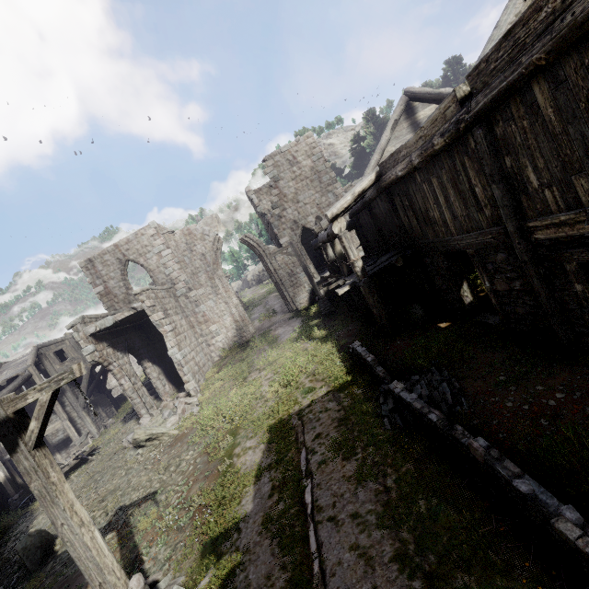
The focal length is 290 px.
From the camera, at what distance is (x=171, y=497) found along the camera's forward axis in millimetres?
8562

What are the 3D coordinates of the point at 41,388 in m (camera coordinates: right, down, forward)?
(-3.73, 1.39, 4.35)

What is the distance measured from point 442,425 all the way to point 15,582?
1328 cm

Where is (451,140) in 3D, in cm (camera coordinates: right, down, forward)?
(341, -335, 639)

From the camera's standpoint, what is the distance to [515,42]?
4.32 m

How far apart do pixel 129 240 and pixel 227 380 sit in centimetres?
1263

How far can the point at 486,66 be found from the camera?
16.1 ft

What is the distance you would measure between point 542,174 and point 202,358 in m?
18.6

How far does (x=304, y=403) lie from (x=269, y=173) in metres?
17.4

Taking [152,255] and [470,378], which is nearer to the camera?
[470,378]

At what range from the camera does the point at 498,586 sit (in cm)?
342

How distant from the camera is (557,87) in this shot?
162 inches

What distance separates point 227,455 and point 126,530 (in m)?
3.26

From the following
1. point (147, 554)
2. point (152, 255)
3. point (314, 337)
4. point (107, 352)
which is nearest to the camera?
point (147, 554)

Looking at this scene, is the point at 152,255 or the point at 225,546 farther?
the point at 152,255

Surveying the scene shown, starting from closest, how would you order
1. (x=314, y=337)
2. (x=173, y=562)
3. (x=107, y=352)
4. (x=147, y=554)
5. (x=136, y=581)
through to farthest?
(x=136, y=581), (x=173, y=562), (x=147, y=554), (x=314, y=337), (x=107, y=352)

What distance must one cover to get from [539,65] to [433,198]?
4005 millimetres

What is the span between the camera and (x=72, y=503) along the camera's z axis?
181 inches

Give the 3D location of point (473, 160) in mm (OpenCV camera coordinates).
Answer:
(3732, -2792, 6141)

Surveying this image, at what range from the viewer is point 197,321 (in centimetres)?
2105

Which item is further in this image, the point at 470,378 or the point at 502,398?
the point at 470,378

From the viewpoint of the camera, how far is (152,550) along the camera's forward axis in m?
6.99

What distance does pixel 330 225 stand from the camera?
35.1 feet
